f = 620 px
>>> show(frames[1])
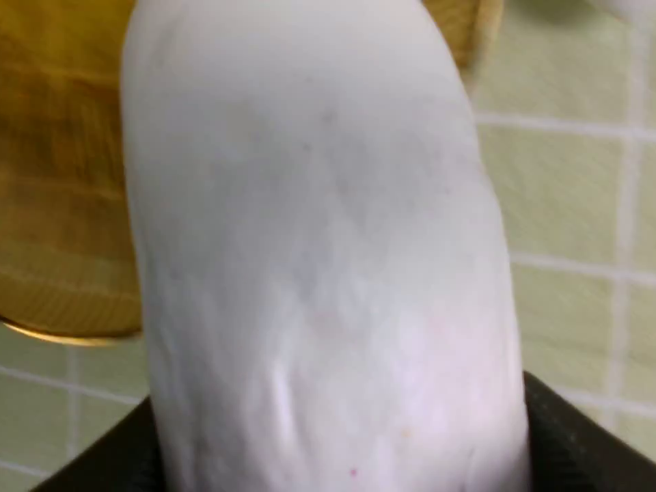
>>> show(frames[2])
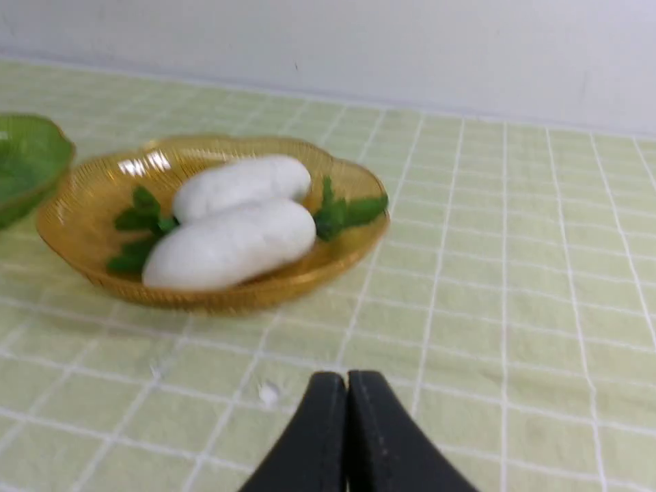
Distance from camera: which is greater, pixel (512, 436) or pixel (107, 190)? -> Pixel (107, 190).
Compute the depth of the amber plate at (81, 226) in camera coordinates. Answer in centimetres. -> 46.2cm.
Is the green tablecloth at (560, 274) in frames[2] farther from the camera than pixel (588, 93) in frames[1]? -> Yes.
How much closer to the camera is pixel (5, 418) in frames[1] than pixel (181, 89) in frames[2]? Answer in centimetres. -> 55.2cm.
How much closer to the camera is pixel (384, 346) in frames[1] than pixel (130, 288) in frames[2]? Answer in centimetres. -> 30.0cm.
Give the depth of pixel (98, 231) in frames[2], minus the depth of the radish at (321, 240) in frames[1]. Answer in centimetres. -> 39.4cm.
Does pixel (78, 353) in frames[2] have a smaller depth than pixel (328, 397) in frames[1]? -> No.
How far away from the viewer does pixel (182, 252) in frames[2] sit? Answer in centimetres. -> 39.2cm.
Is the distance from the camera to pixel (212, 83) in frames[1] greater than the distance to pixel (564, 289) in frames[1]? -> No.
